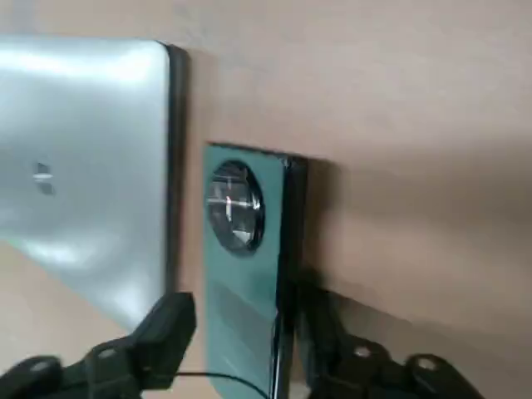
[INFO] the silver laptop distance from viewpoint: 220 mm.
